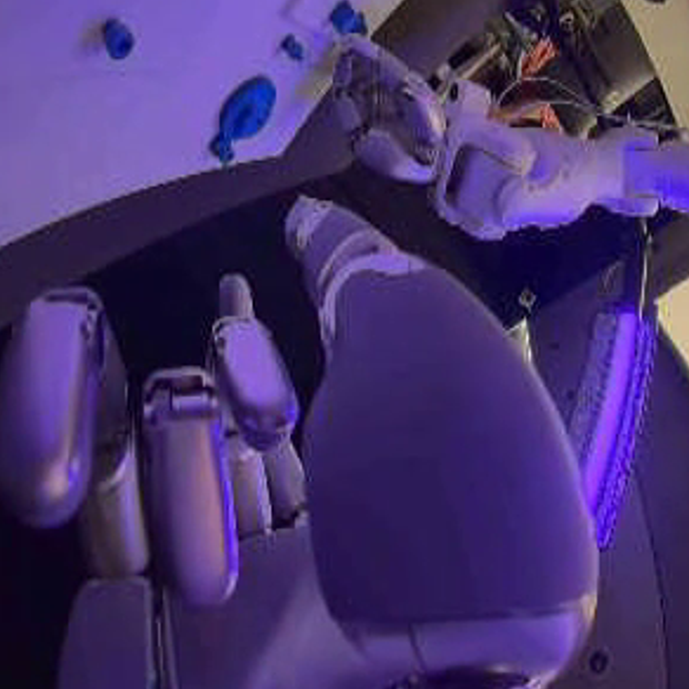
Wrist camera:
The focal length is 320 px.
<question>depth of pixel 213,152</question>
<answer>27.6 cm</answer>
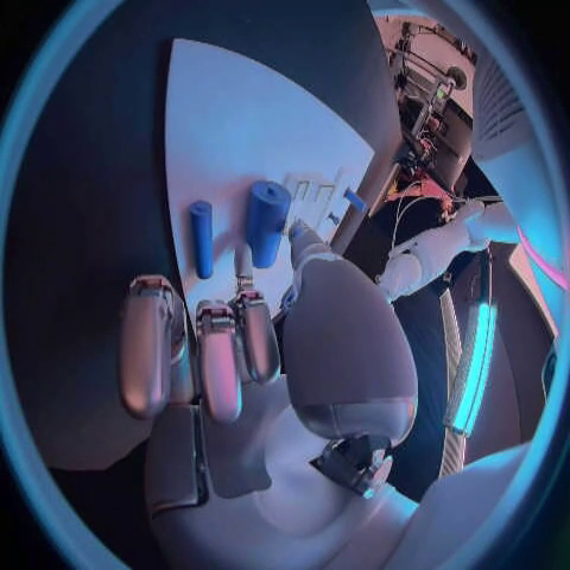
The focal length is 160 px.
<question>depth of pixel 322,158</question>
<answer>16.6 cm</answer>
